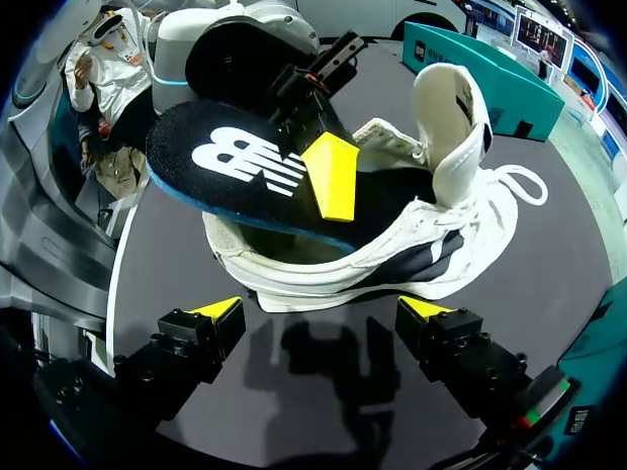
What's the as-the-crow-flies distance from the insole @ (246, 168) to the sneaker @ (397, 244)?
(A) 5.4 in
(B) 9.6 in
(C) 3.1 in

C

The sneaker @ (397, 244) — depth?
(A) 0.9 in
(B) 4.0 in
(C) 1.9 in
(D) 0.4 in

B

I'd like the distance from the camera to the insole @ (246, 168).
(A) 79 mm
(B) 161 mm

A

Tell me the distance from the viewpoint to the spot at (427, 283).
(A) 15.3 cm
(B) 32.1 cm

A

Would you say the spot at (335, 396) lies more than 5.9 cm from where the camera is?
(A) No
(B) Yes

B

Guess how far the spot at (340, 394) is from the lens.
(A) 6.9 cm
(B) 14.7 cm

B

